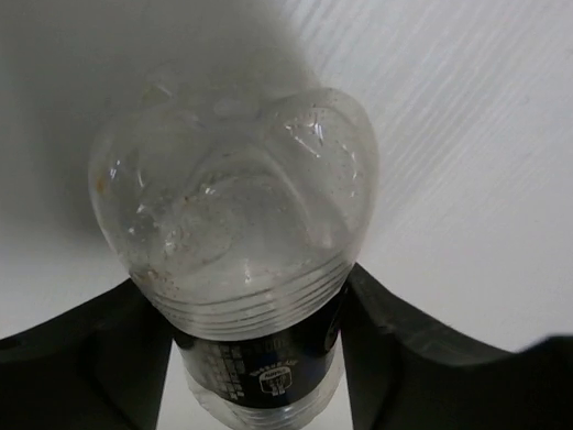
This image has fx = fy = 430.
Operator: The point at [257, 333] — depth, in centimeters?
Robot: Approximately 10.5 cm.
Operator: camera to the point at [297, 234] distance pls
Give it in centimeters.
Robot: Somewhere near 10.3 cm.
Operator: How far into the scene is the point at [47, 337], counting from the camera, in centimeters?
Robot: Maybe 7.8 cm.
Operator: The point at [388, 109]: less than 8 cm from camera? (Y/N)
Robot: N.
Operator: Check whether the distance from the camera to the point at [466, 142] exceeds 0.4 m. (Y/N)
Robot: N.
